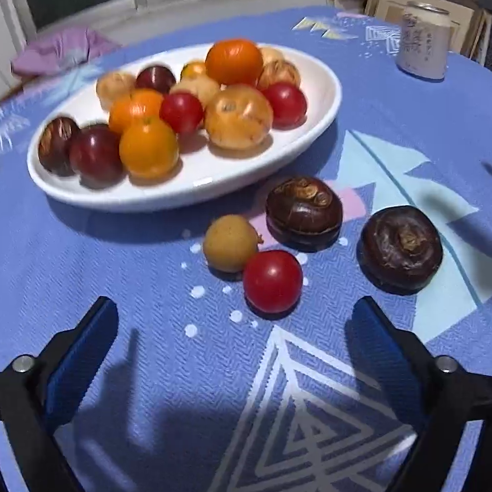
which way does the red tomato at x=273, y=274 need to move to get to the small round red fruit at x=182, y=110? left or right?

left

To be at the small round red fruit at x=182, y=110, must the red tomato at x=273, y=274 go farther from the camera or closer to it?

farther

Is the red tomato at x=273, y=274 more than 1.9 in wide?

No

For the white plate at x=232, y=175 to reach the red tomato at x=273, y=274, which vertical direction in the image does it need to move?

down

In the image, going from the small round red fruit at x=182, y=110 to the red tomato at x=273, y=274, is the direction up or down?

down

